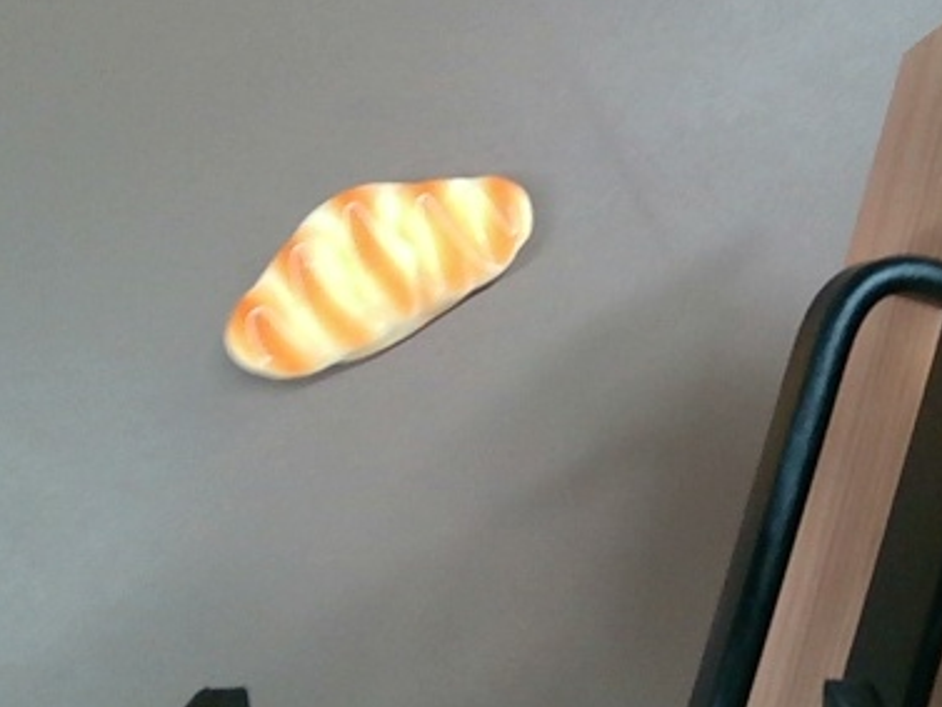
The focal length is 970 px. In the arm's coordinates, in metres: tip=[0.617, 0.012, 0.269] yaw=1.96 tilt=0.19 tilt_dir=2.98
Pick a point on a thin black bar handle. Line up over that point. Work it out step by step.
Thin black bar handle: at (795, 480)
Going straight down, the gripper lands at: (512, 463)
Offset right in the picture ≈ 0.046 m
Offset up in the picture ≈ 0.029 m
Picture right, in the arm's axes = (cos(yaw), sin(yaw)) = (cos(1.96), sin(1.96)) = (-0.379, 0.925)
Picture up, in the arm's axes = (-sin(yaw), cos(yaw)) = (-0.925, -0.379)
Move = offset right × picture right + offset up × picture up = 0.046 × (-0.379, 0.925) + 0.029 × (-0.925, -0.379) = (-0.044, 0.032) m
Target = tip + move = (0.617, 0.012) + (-0.044, 0.032) = (0.573, 0.044) m
Length of the move = √((-0.044)² + 0.032²) = 0.054 m
Already lined up (within 0.02 m)? 0.054 ≥ 0.02, so no
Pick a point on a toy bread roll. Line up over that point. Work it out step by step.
Toy bread roll: at (378, 276)
Going straight down, the gripper lands at: (512, 463)
Offset right in the picture ≈ -0.052 m
Offset up in the picture ≈ 0.080 m
Picture right, in the arm's axes = (cos(yaw), sin(yaw)) = (cos(1.96), sin(1.96)) = (-0.379, 0.925)
Picture up, in the arm's axes = (-sin(yaw), cos(yaw)) = (-0.925, -0.379)
Move = offset right × picture right + offset up × picture up = -0.052 × (-0.379, 0.925) + 0.080 × (-0.925, -0.379) = (-0.054, -0.078) m
Target = tip + move = (0.617, 0.012) + (-0.054, -0.078) = (0.563, -0.066) m
Length of the move = √((-0.054)² + (-0.078)²) = 0.095 m
Already lined up (within 0.02 m)? 0.095 ≥ 0.02, so no
